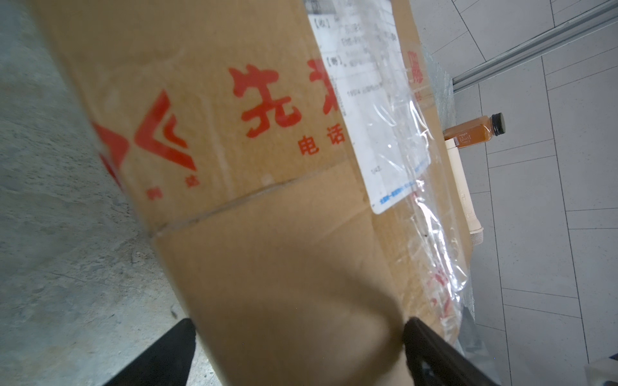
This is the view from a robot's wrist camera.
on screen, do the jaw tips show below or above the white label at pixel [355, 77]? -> below
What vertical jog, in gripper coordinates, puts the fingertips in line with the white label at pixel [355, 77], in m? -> 0.093m up
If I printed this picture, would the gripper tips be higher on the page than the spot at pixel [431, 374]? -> yes
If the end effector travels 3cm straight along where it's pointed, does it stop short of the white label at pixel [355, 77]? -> yes
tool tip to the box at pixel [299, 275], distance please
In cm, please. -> 3.0cm
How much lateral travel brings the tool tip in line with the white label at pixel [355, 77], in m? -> 0.028m right
